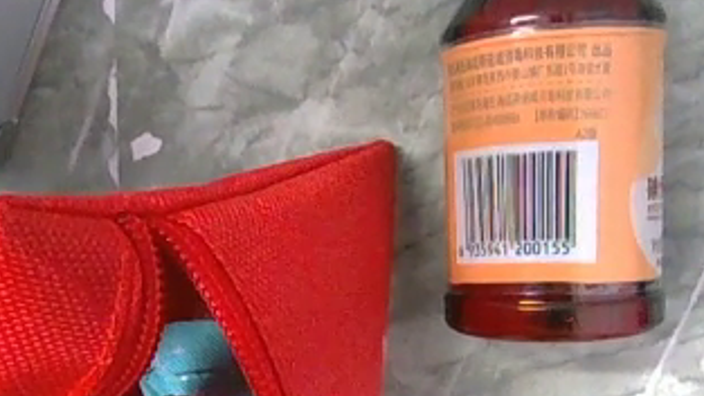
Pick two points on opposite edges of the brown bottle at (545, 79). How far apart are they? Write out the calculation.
True size ~ 4.0 cm
Endpoints: (444, 79), (660, 79)
Apparent size = 660 - 444 = 216 px
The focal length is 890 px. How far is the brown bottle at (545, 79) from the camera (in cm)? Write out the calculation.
Depth = focal length * true size / apparent size = 890 * 4.0 / 216 = 16.5 cm
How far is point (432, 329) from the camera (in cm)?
22.2
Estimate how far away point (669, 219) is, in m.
0.202
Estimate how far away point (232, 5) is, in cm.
22.3
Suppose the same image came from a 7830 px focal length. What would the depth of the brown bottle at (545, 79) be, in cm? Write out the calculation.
Depth = focal length * true size / apparent size = 7830 * 4.0 / 216 = 145.0 cm
